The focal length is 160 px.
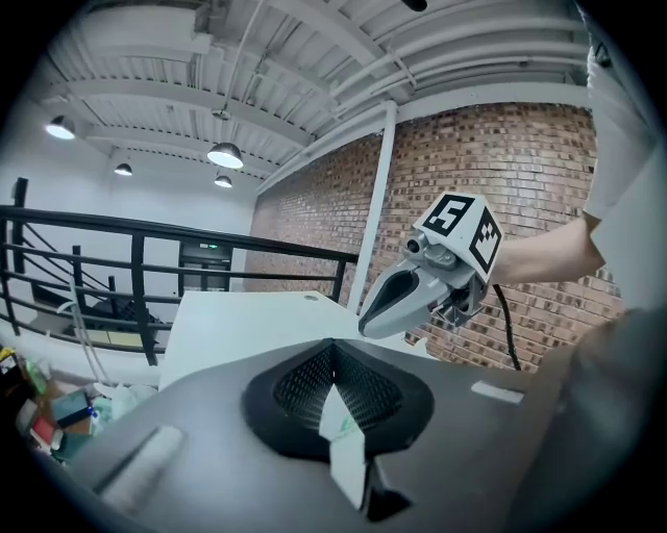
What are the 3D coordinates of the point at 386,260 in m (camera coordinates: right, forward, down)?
(0.436, 1.266, -0.023)

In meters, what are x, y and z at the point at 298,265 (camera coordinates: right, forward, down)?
(-0.532, 2.360, 0.037)

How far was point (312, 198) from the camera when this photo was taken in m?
2.28

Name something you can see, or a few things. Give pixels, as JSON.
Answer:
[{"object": "pack", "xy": [342, 422]}]

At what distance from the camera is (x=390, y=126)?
108.5cm

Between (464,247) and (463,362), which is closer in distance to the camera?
(464,247)

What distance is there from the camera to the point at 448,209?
0.14m

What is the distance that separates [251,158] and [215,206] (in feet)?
7.29

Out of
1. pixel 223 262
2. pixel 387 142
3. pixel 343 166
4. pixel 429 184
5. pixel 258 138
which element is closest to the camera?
pixel 429 184

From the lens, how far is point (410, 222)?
112.6 centimetres

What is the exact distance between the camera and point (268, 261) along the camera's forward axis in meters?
3.53

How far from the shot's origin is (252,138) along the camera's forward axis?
2.73 m

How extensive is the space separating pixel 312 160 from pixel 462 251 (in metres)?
2.98

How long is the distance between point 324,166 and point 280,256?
178.9cm

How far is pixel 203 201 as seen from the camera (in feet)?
13.71

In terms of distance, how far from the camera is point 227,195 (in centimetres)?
462.6

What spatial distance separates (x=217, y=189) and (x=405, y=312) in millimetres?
6353

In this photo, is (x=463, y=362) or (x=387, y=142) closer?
(x=463, y=362)
